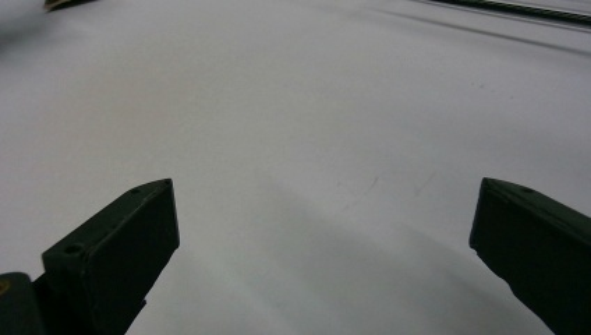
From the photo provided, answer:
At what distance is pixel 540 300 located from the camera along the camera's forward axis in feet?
0.220

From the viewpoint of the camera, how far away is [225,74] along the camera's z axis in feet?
0.703

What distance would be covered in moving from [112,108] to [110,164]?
5.7 centimetres

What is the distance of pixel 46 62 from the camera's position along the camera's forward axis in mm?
287

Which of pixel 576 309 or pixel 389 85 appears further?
pixel 389 85

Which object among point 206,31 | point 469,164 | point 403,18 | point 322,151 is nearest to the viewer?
point 469,164

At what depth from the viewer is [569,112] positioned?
0.140 metres

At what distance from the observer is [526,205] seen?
6.9cm

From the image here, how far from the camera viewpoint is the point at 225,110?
191 millimetres

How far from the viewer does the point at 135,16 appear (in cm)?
30.5

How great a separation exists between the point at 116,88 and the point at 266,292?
20.3cm

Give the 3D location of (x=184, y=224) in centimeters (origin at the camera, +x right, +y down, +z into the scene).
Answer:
(-5.4, 2.8, 14.9)

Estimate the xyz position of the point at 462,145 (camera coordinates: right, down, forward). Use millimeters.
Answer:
(79, -10, 142)

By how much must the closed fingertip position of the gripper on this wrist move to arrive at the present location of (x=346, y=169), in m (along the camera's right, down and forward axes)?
(0.016, -0.005, 0.035)

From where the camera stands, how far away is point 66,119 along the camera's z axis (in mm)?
224

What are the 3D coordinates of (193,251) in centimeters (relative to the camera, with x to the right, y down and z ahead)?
(-4.7, 3.9, 13.9)

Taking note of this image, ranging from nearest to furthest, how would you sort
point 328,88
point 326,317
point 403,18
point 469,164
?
point 326,317 → point 469,164 → point 328,88 → point 403,18

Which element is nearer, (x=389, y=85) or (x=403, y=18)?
(x=389, y=85)

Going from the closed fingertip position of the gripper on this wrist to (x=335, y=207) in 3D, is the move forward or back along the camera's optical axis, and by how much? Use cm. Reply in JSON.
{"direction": "forward", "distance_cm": 2.5}

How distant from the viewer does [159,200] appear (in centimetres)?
8.0

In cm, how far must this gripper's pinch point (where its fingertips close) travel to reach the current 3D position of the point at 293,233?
3.3

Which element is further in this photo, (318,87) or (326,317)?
(318,87)

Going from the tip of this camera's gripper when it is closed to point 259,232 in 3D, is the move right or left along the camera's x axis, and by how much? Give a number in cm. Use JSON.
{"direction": "left", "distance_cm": 2.5}

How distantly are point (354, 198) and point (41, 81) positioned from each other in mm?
298

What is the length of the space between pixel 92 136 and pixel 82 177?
3.7 centimetres

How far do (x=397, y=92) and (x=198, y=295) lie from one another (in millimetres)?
144

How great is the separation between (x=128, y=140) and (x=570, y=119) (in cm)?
24.1
